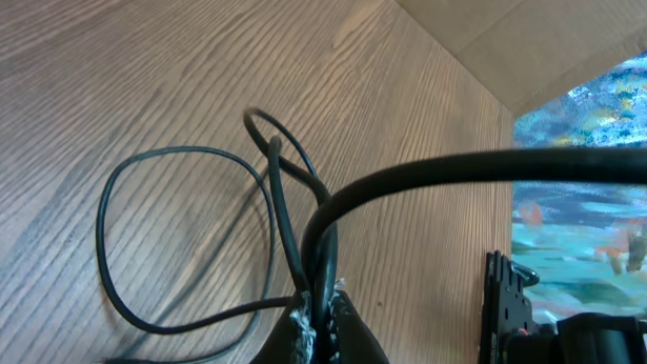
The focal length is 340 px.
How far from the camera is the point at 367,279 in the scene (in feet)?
1.263

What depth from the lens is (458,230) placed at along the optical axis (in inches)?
19.87

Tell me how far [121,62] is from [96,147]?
0.316ft

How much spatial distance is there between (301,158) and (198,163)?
0.118 m

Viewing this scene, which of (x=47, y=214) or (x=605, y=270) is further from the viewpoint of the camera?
(x=605, y=270)

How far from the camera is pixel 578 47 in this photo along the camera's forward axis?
2.064 feet

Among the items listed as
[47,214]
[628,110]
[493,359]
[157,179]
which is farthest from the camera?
[628,110]

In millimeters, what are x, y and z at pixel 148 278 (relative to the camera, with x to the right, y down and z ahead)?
(-140, 77, 274)

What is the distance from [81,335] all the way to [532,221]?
1117mm

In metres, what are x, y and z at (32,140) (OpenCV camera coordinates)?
(-0.230, -0.033, 0.269)

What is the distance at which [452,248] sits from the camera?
482 mm

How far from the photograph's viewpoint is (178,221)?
30.3cm

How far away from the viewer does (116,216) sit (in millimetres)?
279

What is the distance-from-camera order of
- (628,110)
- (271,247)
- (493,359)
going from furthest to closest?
(628,110), (493,359), (271,247)

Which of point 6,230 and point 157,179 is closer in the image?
point 6,230

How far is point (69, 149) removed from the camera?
0.279m

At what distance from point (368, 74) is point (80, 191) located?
41.4 cm

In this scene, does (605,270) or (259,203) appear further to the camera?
(605,270)

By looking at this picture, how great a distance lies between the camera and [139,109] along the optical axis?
0.323 metres

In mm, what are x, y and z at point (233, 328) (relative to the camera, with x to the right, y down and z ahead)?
(-78, 126, 292)

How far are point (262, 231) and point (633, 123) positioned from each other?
80.9cm

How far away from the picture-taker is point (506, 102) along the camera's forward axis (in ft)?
2.474

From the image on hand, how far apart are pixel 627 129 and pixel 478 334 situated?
60.2 centimetres
